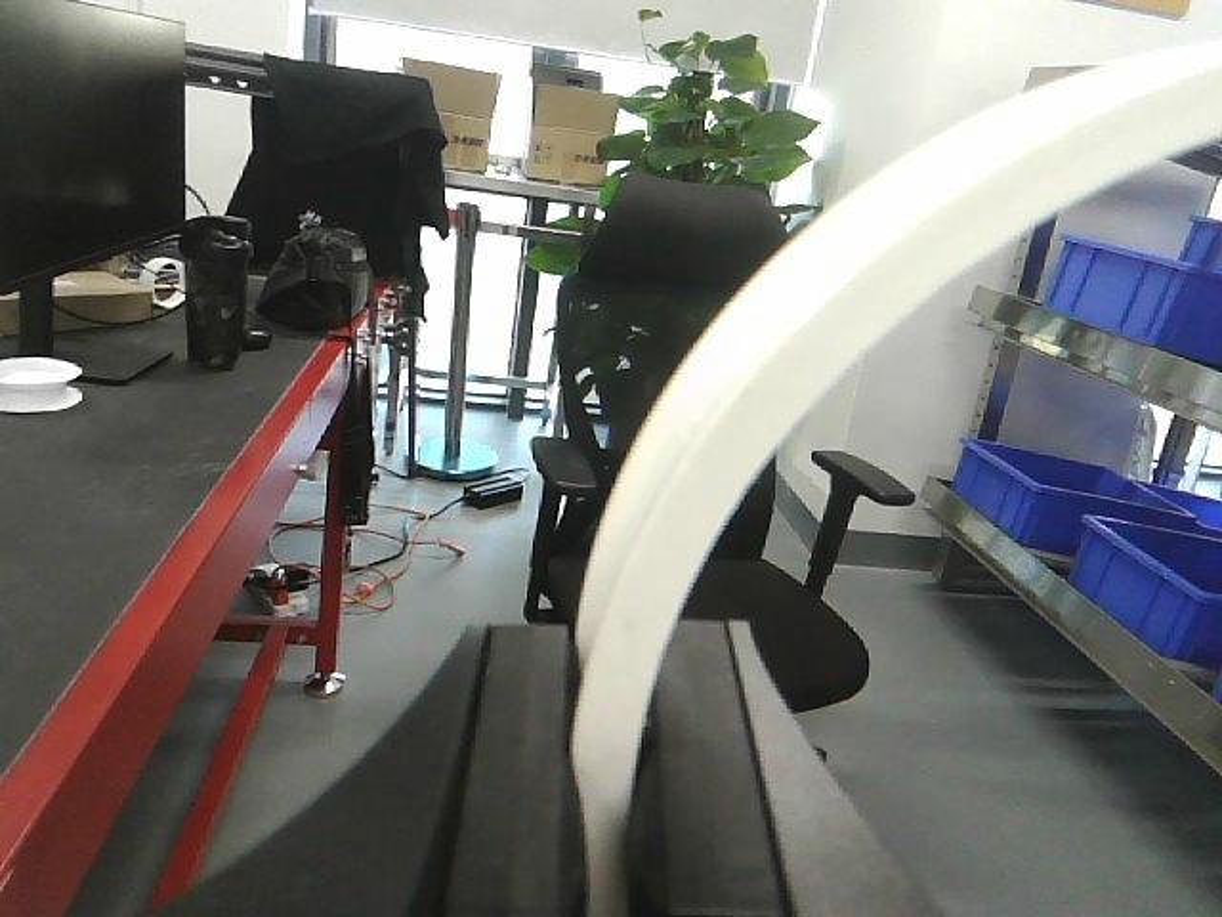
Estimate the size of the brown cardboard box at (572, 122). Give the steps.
Actual size ≈ 28.6 cm
Edges: (564, 182), (578, 88)
Size in pixels = √((578 - 564)² + (182 - 88)²) = 95 px
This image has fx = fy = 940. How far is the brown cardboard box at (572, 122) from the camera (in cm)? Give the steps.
Distance = focal length · actual size / size in pixels = 940 · 28.6 / 95 = 283.0 cm
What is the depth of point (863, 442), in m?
2.71
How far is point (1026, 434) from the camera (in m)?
2.68
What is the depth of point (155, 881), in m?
1.41
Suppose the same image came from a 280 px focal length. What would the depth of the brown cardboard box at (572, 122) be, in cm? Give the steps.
Distance = focal length · actual size / size in pixels = 280 · 28.6 / 95 = 84.3 cm
